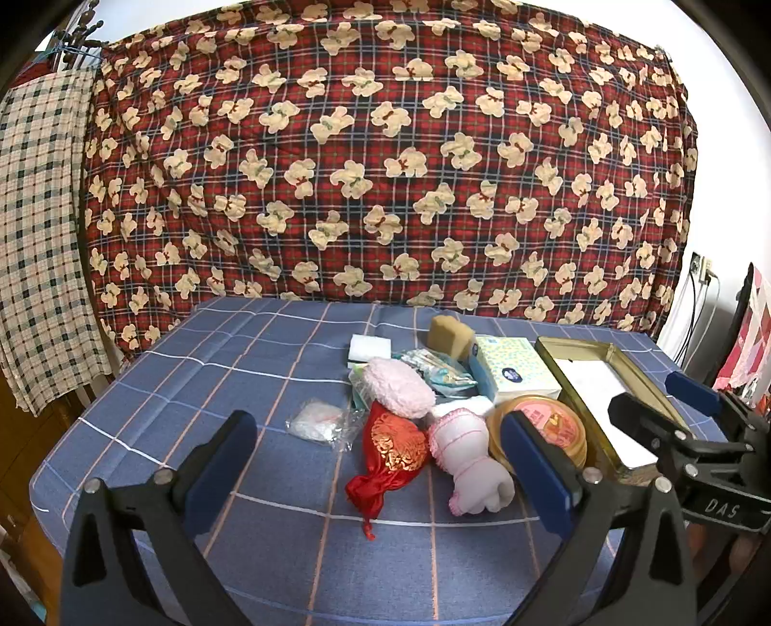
proximity winner the blue checked cloth located at [287, 546] vs the fluffy pink puff located at [392, 381] ... The blue checked cloth
length estimate for the fluffy pink puff located at [392, 381] ... 8 centimeters
line length the blue checked cloth located at [287, 546] to the fluffy pink puff located at [392, 381] ... 18 centimeters
